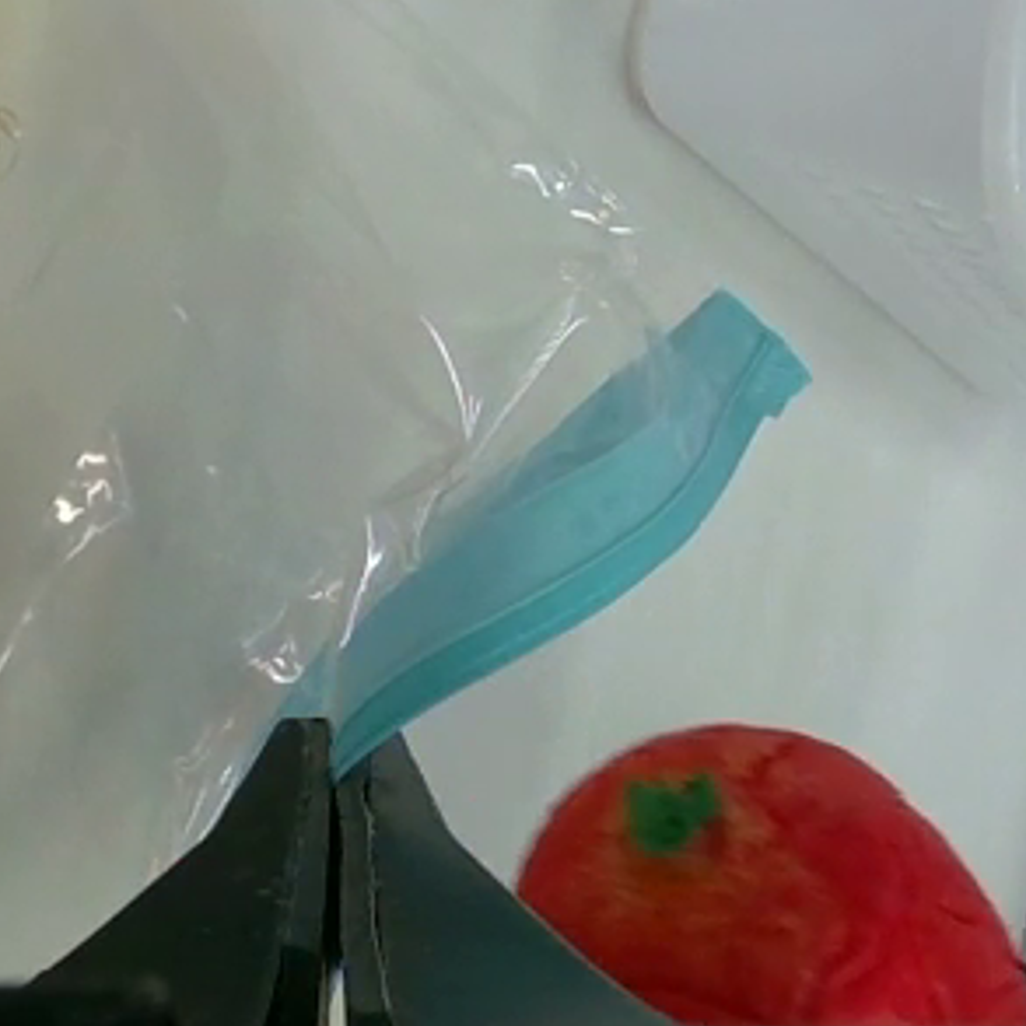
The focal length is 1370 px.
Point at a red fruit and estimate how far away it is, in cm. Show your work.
Location: (740, 873)
Edge pixels: (523, 877), (971, 877)
Span in the image = 971 - 523 = 448 px
Real span ~ 5.2 cm
Distance from the camera = focal length * real span / span in the image = 1370 * 5.2 / 448 = 15.9 cm
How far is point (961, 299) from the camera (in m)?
0.333
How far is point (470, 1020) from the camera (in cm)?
7.3
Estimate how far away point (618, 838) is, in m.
0.159
